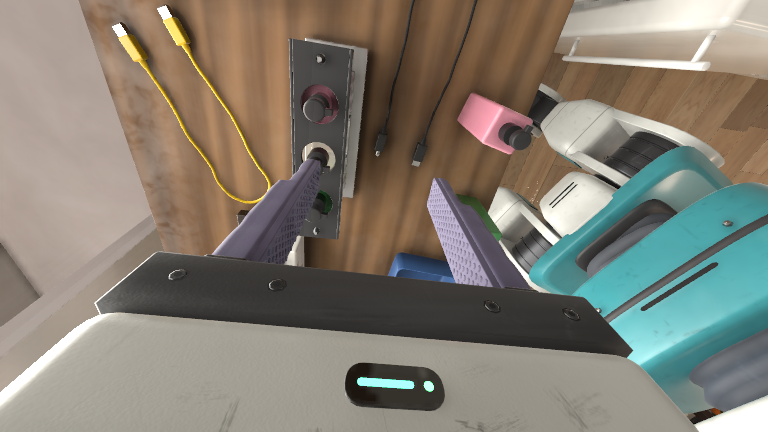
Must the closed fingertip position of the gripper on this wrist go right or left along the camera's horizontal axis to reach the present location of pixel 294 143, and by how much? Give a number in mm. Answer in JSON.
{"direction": "left", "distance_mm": 89}

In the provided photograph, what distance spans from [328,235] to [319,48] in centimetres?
20.7

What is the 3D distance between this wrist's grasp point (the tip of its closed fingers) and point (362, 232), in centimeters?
31.8

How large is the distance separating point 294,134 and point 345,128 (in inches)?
2.12

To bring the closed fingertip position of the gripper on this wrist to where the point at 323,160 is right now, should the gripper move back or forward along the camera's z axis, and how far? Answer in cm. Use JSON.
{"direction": "forward", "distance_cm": 8.4}

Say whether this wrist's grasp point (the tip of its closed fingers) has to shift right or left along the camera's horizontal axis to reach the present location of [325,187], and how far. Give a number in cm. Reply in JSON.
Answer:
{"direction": "left", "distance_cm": 6.2}

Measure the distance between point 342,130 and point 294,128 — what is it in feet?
0.161

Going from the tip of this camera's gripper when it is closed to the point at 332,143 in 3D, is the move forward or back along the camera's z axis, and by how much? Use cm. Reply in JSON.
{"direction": "forward", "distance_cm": 8.4}

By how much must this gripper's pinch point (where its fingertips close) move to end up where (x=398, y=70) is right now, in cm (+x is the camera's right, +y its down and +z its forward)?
(2.6, -17.5, 16.6)

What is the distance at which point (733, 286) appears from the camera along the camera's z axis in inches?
10.30

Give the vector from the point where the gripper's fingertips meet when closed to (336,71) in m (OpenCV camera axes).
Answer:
(-0.038, -0.111, 0.048)

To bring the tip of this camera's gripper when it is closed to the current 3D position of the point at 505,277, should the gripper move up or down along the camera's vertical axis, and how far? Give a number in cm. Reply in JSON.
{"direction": "down", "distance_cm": 4.8}

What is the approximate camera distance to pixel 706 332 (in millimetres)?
266

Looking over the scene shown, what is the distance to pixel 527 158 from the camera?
1.320 metres

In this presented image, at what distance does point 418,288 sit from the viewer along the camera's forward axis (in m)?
0.078

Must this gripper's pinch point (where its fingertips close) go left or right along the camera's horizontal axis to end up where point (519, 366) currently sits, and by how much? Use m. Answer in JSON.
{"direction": "right", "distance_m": 0.036}

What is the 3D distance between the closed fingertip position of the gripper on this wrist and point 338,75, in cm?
12.5

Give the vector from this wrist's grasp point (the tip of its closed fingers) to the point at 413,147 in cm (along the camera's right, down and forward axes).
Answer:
(5.3, -8.5, 22.7)

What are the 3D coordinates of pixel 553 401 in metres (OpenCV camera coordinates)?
(0.034, 0.037, 0.054)

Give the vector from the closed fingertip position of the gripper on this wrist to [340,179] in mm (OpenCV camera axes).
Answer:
(-44, -18, 107)
